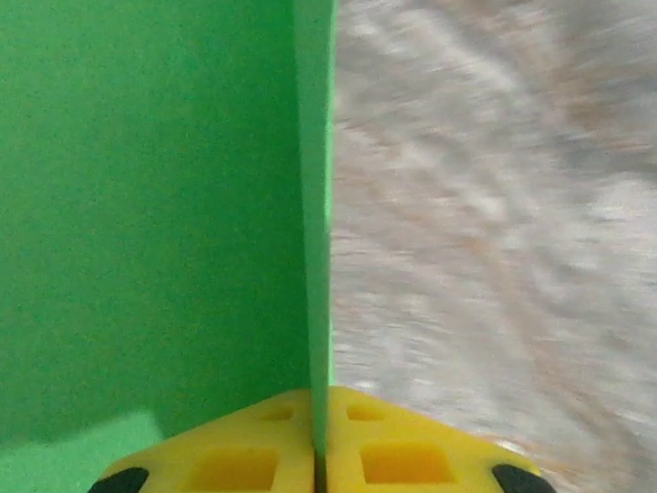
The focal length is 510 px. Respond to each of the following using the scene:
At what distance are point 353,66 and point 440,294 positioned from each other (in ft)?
0.34

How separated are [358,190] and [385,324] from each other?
2.26 inches

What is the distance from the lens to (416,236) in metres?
0.22

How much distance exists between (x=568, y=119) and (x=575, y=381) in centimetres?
11.1

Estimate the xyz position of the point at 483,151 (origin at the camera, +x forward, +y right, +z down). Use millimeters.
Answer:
(221, 67, -41)

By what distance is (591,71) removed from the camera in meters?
0.22

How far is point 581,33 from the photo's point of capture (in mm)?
224

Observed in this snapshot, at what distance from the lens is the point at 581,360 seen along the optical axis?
0.716 feet

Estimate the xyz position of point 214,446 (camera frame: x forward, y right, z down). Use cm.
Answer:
(7.1, -1.6, 2.7)

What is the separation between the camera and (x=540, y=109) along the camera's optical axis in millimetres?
222

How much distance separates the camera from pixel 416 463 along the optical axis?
0.07 metres

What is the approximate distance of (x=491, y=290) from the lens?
0.22 m

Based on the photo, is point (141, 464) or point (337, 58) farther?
point (337, 58)

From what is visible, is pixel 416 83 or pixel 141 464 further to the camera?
pixel 416 83

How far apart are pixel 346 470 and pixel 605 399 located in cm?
19.4

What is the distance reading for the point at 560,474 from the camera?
216 mm

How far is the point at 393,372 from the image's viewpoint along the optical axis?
21.5 cm

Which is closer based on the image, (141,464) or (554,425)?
(141,464)

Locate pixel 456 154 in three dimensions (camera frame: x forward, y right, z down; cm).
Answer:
(22.0, 5.5, -3.9)

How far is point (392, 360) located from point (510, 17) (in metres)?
0.16

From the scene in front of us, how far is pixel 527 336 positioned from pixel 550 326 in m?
0.01
